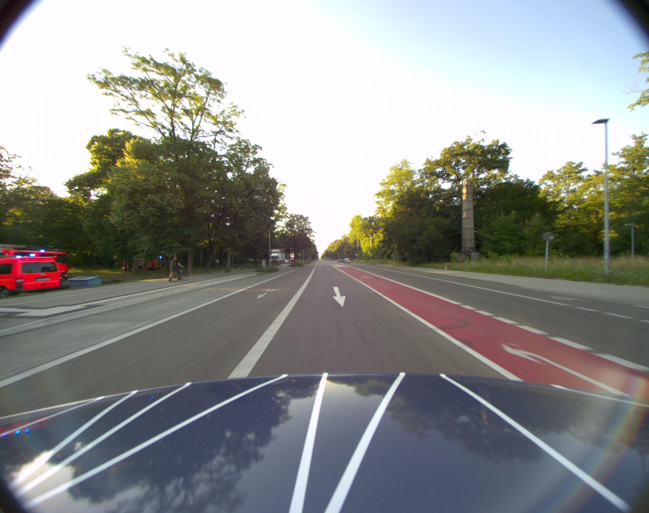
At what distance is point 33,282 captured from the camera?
11.8 metres

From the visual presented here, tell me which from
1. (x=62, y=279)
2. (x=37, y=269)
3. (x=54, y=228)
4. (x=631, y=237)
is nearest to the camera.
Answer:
(x=37, y=269)

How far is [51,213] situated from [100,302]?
154 ft

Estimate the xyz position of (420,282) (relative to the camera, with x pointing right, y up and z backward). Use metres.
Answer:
(6.05, -1.52, -14.60)

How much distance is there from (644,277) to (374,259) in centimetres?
6121

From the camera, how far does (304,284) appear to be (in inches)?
570

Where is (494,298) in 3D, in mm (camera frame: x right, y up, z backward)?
(6684, -1553, -9016)

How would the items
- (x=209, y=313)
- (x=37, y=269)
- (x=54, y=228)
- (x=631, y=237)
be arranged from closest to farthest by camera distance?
(x=209, y=313) < (x=37, y=269) < (x=631, y=237) < (x=54, y=228)

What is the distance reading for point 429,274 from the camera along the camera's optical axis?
21613mm

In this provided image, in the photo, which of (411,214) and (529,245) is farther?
(411,214)

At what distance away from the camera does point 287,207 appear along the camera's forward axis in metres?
55.5

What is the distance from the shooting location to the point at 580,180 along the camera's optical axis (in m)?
46.4

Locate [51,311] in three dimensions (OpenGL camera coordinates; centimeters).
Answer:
(-905, -174, -751)

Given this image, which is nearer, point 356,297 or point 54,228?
point 356,297

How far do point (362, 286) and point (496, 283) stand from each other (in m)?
8.39

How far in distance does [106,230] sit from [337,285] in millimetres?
31908

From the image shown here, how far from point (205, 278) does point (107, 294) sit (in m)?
8.43

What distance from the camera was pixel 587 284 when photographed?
1239 centimetres

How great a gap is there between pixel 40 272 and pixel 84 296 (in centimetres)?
469

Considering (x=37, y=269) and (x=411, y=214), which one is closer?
(x=37, y=269)

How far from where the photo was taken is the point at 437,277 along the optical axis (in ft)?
62.6

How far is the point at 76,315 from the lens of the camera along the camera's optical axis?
7204mm

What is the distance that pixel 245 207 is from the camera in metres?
23.4
